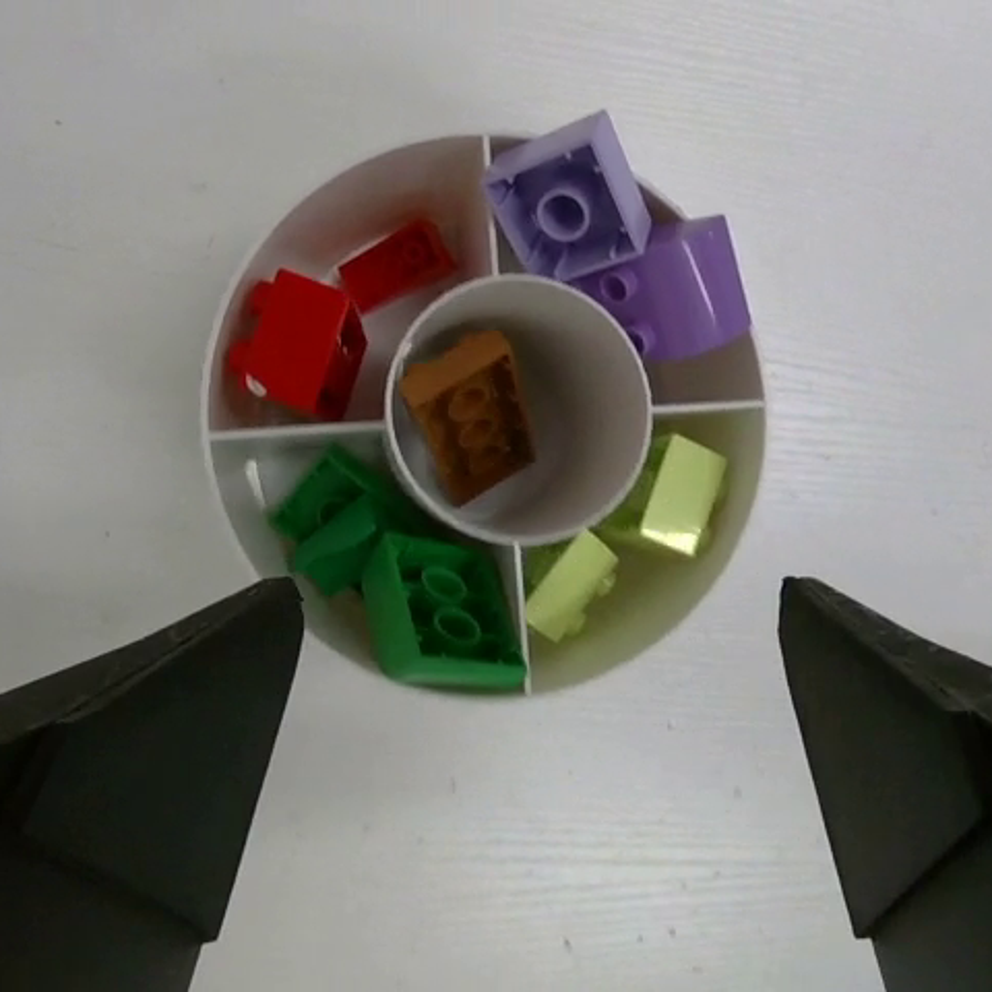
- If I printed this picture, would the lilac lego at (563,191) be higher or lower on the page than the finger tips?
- higher
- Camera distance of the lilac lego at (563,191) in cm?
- 19.7cm
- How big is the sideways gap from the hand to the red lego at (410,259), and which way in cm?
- left 4.2cm
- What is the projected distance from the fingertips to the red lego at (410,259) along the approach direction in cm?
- 13.7cm
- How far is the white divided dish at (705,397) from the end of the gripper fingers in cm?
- 10.9cm
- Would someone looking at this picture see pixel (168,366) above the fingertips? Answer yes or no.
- yes
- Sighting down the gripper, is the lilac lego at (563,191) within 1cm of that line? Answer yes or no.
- no
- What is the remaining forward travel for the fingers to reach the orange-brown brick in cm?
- 7.3cm
